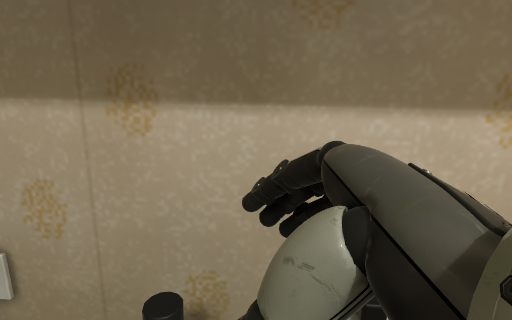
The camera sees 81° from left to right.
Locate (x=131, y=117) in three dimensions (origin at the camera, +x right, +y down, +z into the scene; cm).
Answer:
(-17.3, -5.9, 41.6)

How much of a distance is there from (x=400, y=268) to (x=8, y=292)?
647mm

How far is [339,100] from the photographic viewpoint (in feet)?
1.273

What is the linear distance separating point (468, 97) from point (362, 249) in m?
0.400

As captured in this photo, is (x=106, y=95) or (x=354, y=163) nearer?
(x=354, y=163)

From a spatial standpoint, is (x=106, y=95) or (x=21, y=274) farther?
(x=21, y=274)

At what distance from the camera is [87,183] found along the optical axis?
44.5 centimetres

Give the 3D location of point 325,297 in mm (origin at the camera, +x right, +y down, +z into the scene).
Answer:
(17, 33, 73)

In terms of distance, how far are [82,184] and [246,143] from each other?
0.255m

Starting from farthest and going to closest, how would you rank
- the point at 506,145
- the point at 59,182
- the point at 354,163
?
1. the point at 59,182
2. the point at 506,145
3. the point at 354,163

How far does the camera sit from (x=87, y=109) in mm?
418

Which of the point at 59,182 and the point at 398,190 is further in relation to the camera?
the point at 59,182

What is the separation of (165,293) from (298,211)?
98mm

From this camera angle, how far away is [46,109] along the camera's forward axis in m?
0.423

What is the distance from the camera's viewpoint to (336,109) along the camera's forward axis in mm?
391

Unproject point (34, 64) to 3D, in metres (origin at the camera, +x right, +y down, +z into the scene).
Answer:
(-0.303, -0.131, 0.409)

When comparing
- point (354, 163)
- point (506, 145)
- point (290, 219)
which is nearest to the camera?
point (354, 163)

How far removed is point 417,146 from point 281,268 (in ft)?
1.241

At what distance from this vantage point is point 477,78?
1.209 ft

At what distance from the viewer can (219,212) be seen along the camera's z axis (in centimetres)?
43.9

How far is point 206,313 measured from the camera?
483 mm

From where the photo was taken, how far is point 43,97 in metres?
0.419

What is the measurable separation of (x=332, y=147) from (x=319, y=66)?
291mm
